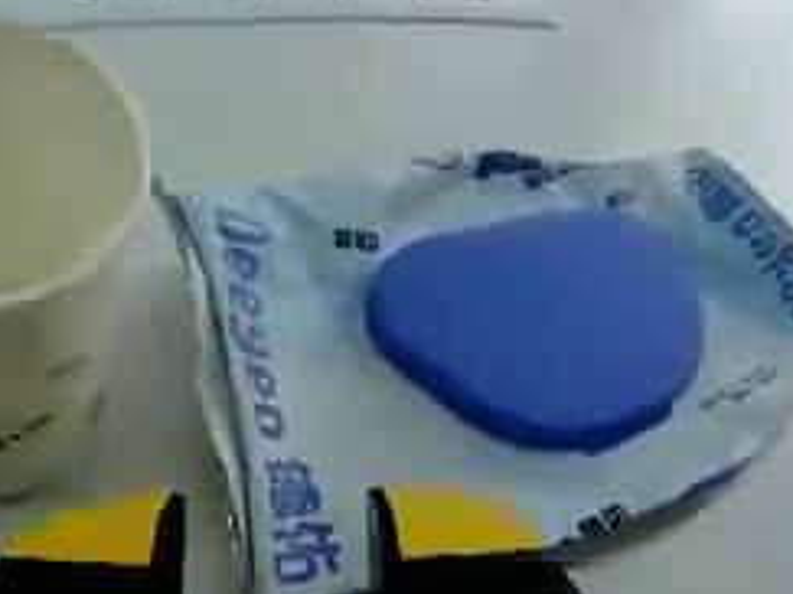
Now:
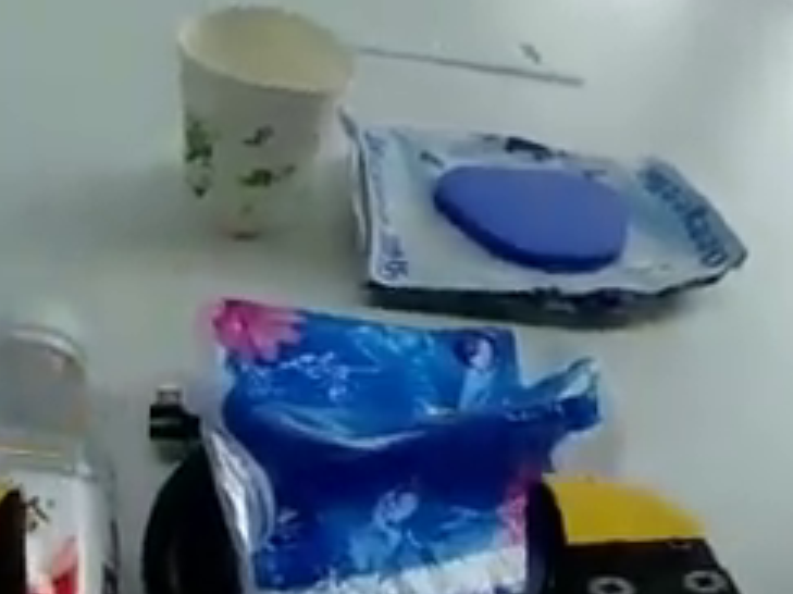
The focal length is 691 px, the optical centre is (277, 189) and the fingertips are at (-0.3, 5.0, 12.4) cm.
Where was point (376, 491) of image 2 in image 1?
out of view
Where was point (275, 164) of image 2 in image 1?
out of view
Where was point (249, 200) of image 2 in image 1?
out of view
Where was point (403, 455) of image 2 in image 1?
out of view
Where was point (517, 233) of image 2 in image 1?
[524, 386]
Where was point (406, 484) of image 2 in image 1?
out of view
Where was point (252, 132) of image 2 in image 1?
out of view
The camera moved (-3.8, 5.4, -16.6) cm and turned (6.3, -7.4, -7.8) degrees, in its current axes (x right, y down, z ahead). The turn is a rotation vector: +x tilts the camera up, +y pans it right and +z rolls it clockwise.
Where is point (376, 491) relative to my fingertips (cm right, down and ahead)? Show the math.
Match in image 1: out of view, so can't triangulate
Depth ≈ 17.9 cm
Right of the camera ≈ 2.8 cm
Down from the camera ≈ 8.4 cm
Offset = (right, down, depth) − fingertips = (2.8, 8.4, 17.9) − (-0.3, 5.0, 12.4) = (3.1, 3.4, 5.5) cm
Would closing now pinch that exact spot? no
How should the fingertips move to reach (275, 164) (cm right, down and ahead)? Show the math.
Match in image 1: out of view, so can't triangulate
Depth ≈ 27.1 cm
Right of the camera = (x − centre x) × depth / focal length = (275 − 277) × 27.1 / 691 = -0.1 cm
Down from the camera = (y − centre y) × depth / focal length = (164 − 189) × 27.1 / 691 = -1.0 cm
Offset = (right, down, depth) − fingertips = (-0.1, -1.0, 27.1) − (-0.3, 5.0, 12.4) = (0.2, -6.0, 14.7) cm
Would closing now pinch that exact spot? no
